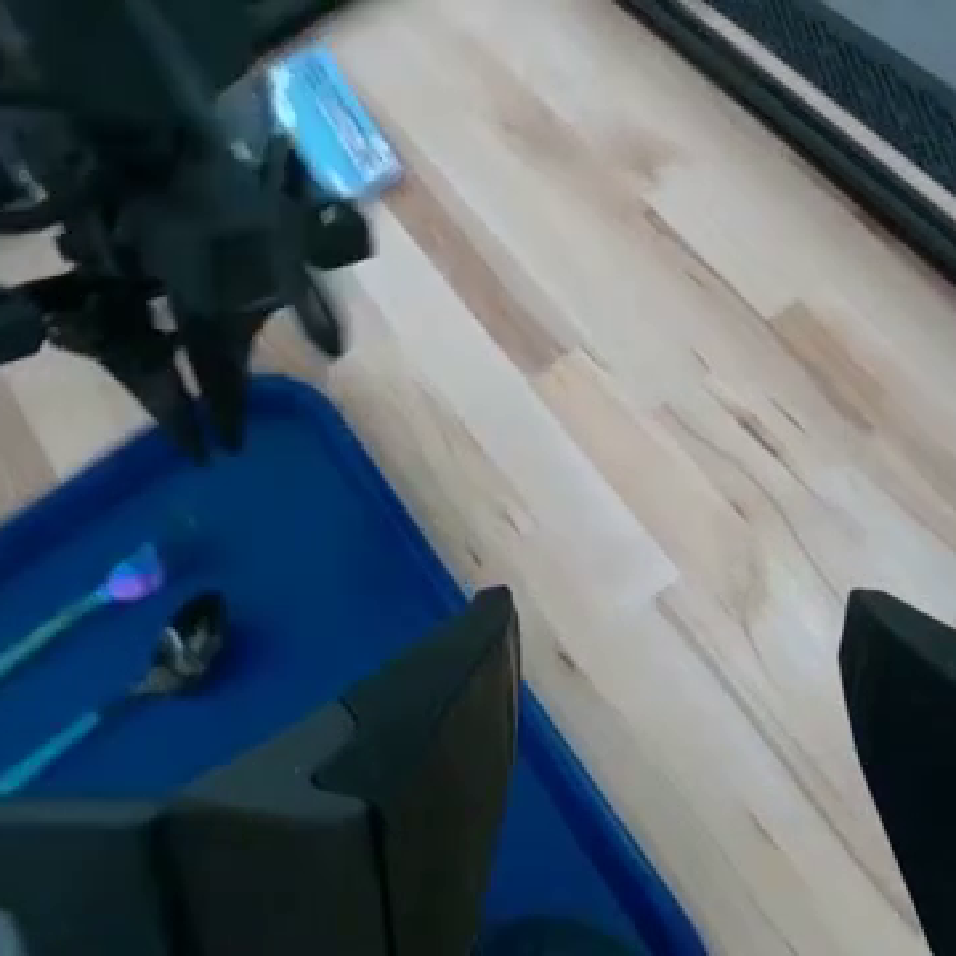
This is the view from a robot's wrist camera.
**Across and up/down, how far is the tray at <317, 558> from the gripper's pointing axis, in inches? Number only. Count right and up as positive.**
(-6.8, -5.9)

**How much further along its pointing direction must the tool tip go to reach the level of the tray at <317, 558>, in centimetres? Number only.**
33.8

